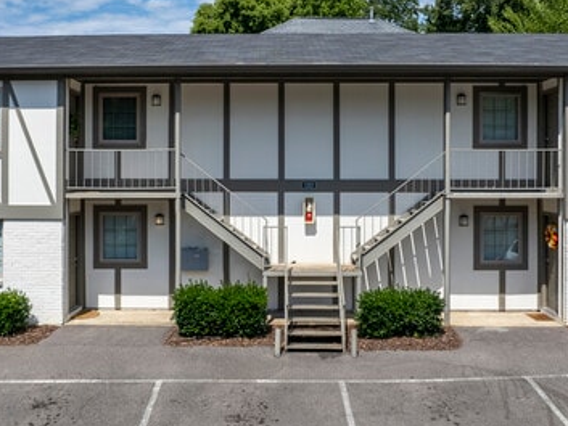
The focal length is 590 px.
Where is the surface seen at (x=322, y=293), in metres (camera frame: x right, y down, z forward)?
(0.85, 1.73, 13.05)

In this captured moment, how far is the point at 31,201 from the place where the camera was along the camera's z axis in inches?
520

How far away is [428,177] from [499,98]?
255 cm

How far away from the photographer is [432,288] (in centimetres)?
1423

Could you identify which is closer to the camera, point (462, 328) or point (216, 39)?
point (462, 328)

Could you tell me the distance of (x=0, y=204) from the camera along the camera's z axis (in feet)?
43.4

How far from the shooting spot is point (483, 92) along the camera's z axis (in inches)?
544

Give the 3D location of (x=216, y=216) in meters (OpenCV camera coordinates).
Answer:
(-1.53, 0.06, 13.54)

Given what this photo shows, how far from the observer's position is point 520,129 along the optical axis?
546 inches

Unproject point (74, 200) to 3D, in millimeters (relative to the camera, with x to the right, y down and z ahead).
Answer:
(-4832, -317, 13834)

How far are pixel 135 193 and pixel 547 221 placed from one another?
9.54 m

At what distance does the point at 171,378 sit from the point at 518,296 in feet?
27.9

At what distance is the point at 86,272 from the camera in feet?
48.0

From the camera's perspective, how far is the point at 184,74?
42.1ft

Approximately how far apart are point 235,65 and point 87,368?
6591 millimetres

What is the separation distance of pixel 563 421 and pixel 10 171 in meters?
11.7

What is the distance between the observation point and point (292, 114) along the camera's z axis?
1393 centimetres

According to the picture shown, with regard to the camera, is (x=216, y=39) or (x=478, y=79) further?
(x=216, y=39)

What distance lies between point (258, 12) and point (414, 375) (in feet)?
86.6

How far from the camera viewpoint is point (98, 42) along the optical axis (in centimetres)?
1589
